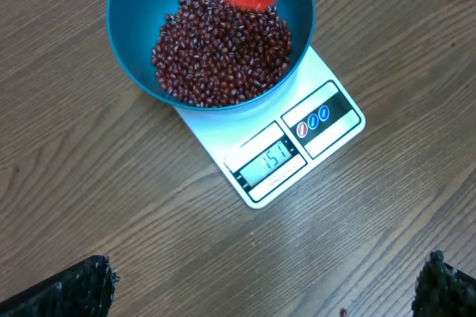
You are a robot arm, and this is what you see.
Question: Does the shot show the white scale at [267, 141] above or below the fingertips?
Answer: Above

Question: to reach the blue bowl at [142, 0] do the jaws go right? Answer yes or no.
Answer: No

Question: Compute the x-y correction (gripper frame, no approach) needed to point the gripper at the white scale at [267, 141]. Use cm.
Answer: 0.3 cm to the left; 5.5 cm down

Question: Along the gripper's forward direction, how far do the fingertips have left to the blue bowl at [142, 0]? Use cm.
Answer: 25.3 cm

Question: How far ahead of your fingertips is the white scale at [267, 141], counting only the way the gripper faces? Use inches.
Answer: 9.2 in

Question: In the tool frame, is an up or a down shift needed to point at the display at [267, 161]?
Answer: Down

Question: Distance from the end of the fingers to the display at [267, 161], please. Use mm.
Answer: 237 mm

